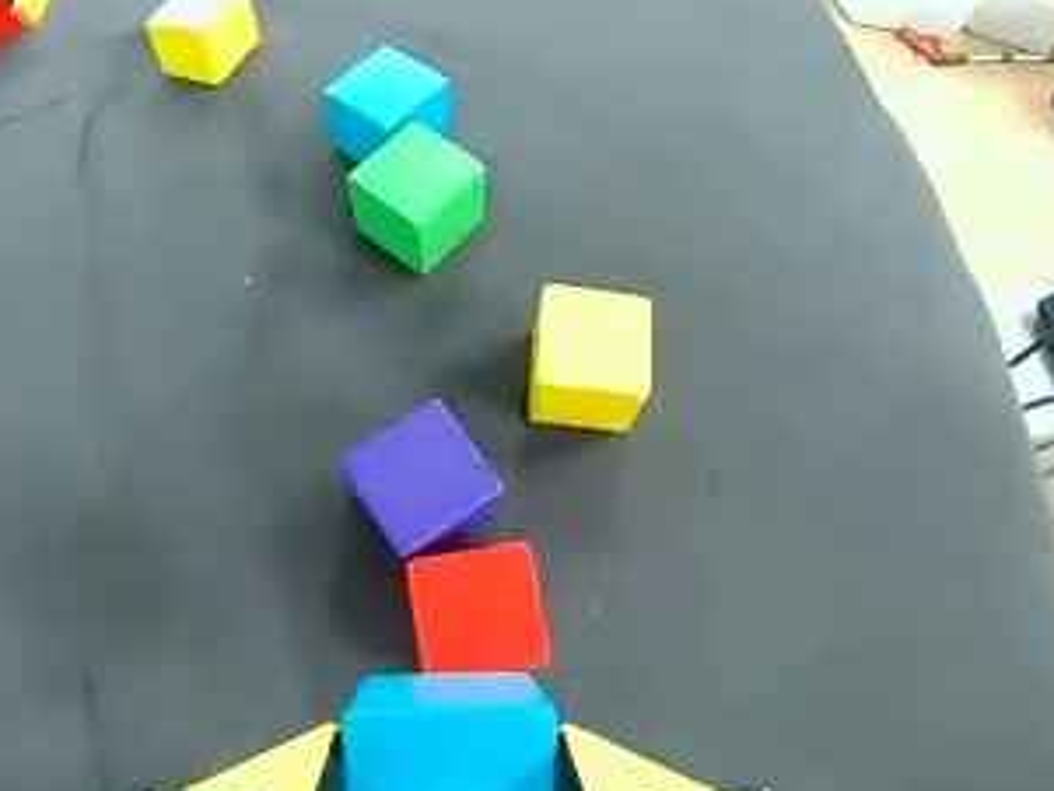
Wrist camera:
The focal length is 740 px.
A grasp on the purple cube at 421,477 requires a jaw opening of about 3.2 cm.
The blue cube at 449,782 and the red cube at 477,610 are 7.4 cm apart.
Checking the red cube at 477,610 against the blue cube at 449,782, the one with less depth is the blue cube.
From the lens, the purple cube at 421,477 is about 18.0 cm away.
